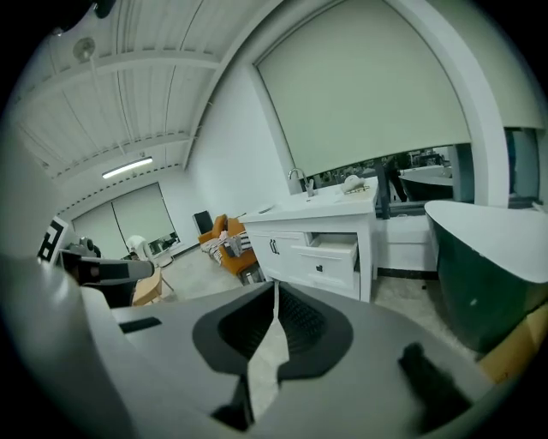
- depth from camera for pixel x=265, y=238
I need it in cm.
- 102.6 centimetres
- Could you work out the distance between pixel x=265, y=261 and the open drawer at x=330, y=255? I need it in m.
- 0.784 metres
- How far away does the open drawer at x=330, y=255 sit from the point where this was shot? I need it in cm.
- 50.6 centimetres
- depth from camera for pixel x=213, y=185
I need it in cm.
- 259.7 centimetres
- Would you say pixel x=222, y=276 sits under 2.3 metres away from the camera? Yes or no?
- Yes
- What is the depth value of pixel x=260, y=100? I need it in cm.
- 108.6 centimetres
